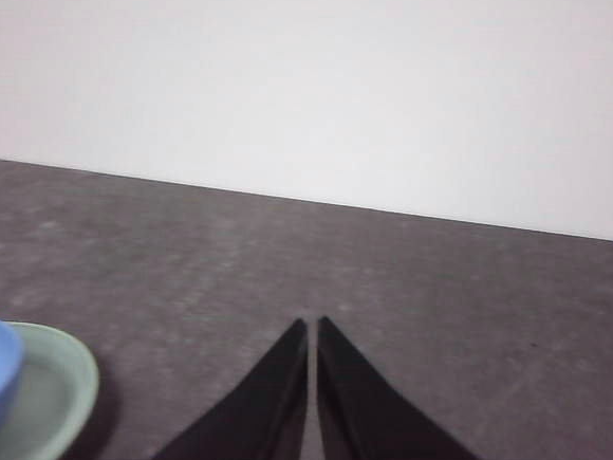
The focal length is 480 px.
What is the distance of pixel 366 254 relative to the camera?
60.4 cm

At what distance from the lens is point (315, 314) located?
0.483 meters

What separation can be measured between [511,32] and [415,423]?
64.0cm

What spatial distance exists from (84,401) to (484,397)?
12.16 inches

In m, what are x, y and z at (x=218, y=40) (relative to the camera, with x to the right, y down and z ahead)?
(-0.125, -0.269, 0.673)

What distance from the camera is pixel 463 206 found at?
706 mm

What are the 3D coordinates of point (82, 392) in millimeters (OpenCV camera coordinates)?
(-163, 119, 353)

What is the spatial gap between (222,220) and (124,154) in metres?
0.237

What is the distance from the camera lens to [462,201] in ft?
2.307

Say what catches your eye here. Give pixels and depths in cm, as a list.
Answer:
- plate (53, 401): 35.8 cm

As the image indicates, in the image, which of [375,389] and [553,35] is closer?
[375,389]

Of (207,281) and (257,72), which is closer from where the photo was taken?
(207,281)

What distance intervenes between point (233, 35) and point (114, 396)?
499 millimetres

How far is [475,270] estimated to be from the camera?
0.583m

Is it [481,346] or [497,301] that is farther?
[497,301]

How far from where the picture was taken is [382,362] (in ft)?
1.399

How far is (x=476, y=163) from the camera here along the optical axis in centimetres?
67.6

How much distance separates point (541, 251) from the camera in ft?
2.106
